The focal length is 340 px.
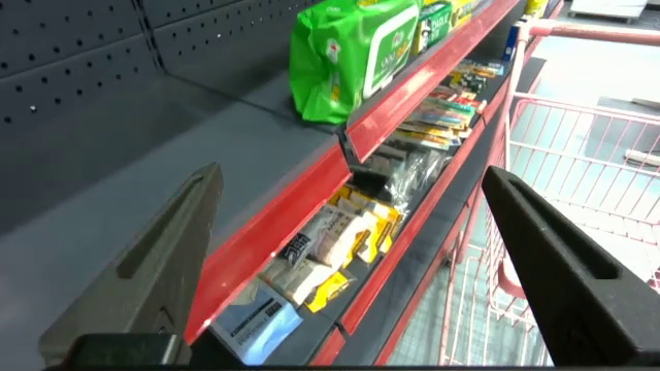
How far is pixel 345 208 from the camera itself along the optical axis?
2.507 ft

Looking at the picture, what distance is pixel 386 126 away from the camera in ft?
1.25

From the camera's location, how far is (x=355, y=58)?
0.29 m

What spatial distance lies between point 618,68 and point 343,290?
292.3cm

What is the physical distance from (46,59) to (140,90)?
9.2 centimetres

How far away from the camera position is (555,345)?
3.78 inches

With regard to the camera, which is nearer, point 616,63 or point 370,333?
point 370,333

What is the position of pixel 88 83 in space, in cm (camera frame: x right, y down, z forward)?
(-29.0, -12.7, 40.9)

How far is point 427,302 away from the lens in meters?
1.16

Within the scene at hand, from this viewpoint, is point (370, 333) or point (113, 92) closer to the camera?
point (113, 92)

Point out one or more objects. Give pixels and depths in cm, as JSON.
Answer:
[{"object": "red-edged shelf", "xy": [309, 196], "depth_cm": 29.9}]

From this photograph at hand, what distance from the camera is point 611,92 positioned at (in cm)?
225.0

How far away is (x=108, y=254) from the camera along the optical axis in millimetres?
235

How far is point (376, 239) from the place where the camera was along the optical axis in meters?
0.71

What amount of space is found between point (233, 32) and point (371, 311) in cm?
81.3

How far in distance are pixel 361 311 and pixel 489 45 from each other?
53.67 inches

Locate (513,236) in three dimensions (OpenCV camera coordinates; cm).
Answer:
(6.2, 1.6, 11.9)

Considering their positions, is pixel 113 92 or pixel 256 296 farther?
pixel 256 296
